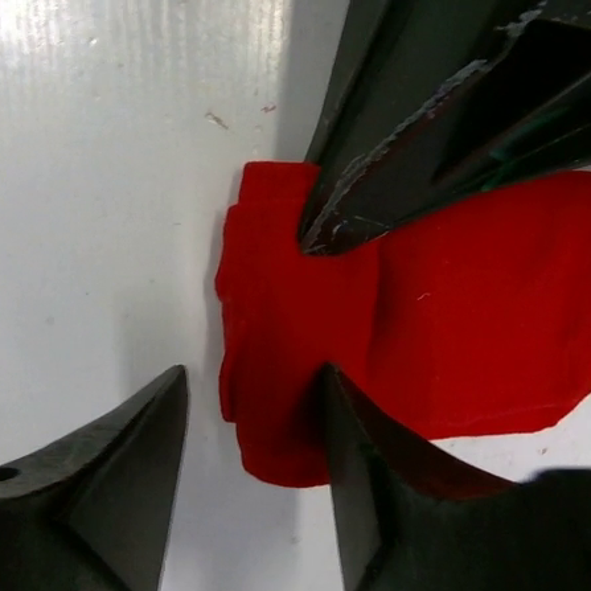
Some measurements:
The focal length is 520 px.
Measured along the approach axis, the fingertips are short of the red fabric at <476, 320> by 21 mm.
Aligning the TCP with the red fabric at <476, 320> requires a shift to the right.
